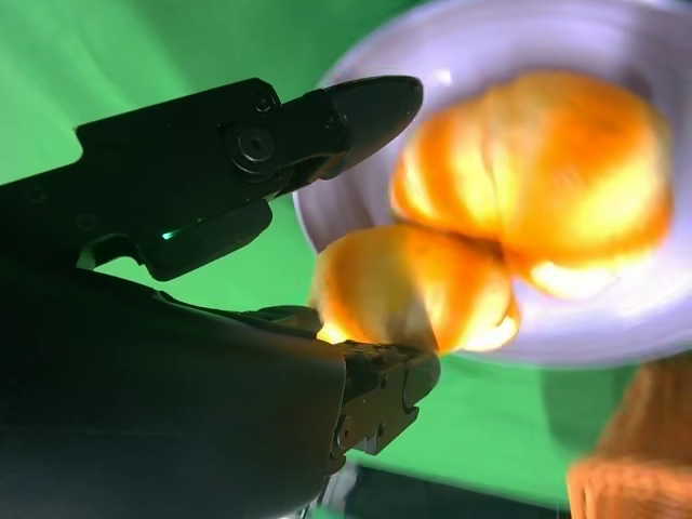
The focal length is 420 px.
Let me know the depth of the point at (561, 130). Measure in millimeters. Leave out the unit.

128

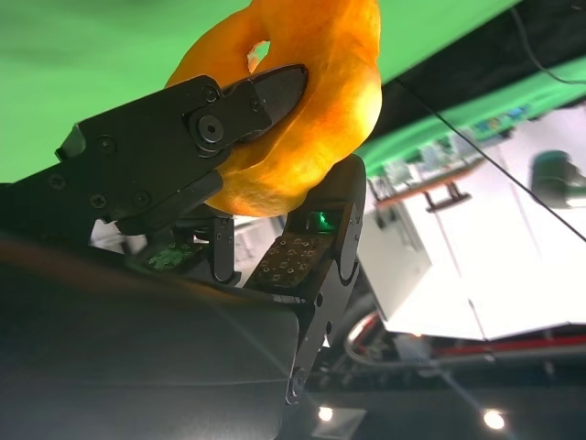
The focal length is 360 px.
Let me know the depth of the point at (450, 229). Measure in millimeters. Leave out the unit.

1563

